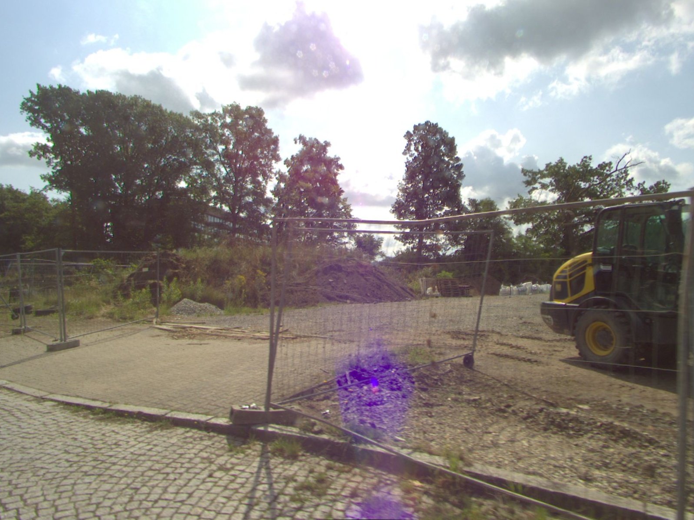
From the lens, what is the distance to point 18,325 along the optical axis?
11.1 m

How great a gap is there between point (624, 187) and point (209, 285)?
164 feet

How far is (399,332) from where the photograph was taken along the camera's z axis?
31.9 ft

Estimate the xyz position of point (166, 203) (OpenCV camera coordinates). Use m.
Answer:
(-25.97, -7.88, 62.66)

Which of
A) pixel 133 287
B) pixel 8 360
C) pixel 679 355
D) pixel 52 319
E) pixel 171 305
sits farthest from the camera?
pixel 133 287

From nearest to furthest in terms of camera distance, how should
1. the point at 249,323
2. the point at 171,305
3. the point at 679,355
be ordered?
the point at 679,355 → the point at 249,323 → the point at 171,305

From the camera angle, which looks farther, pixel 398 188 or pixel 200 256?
pixel 398 188

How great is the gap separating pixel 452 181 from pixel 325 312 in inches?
1846

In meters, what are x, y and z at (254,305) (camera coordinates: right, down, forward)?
(-3.82, 1.82, 17.80)

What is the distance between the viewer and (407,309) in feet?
51.6

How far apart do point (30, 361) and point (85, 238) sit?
66.8 m

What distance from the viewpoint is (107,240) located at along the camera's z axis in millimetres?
64878

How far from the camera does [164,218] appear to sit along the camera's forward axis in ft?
229

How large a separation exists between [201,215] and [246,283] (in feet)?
168

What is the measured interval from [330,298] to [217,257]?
5446mm

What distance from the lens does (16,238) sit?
79.8m

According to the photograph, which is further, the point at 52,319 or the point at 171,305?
the point at 171,305

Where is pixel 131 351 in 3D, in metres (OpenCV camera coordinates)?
(-4.01, 1.65, 8.05)

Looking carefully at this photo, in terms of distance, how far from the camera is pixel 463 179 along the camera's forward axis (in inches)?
2343

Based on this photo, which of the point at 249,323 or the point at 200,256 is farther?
the point at 200,256

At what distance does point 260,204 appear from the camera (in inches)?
2580

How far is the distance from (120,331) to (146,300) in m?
5.63

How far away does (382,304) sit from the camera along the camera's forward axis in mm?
18138
